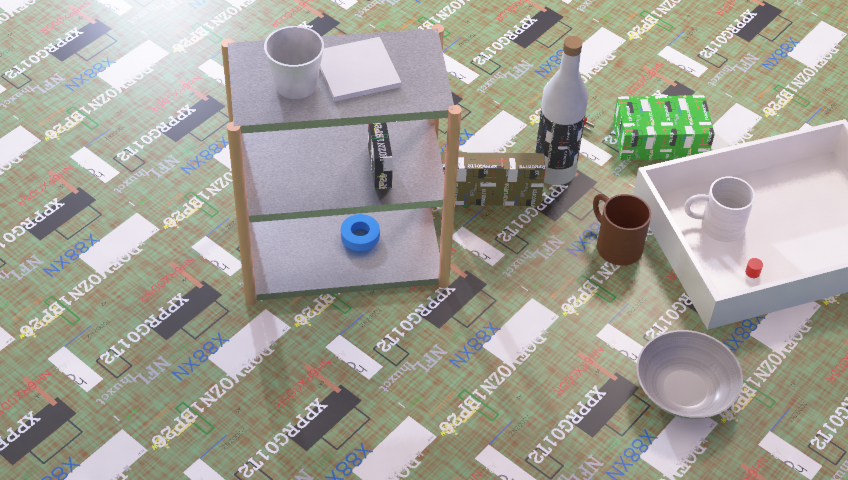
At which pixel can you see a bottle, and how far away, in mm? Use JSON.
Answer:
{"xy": [563, 116], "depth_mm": 2428}

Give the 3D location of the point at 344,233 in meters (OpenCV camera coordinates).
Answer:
(-0.132, -0.011, 2.427)

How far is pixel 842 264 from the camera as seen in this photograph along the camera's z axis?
2364 mm

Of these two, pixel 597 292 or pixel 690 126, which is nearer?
pixel 597 292

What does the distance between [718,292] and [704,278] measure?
0.285ft

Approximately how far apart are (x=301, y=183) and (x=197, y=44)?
62.3 centimetres

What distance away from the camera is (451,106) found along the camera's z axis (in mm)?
2103

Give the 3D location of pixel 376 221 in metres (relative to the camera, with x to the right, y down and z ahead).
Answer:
(-0.080, -0.031, 2.446)

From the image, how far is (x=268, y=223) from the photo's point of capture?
246.1 centimetres

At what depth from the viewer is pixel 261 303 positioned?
237.1 cm

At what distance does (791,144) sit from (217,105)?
1029 mm

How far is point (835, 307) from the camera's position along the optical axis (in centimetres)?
240.2

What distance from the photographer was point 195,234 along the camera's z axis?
2.461 metres

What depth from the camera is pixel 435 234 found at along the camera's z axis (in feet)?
8.058

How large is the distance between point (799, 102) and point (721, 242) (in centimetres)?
39.5

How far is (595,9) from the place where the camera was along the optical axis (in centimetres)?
286.0

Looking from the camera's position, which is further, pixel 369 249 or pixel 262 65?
pixel 369 249

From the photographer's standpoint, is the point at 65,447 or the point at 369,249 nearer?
the point at 65,447
